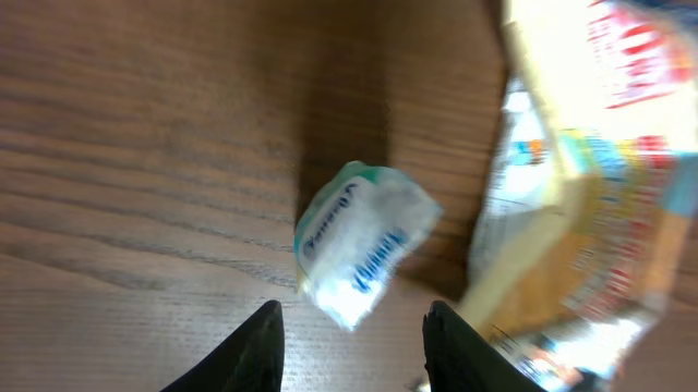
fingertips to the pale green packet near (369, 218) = 4 cm.
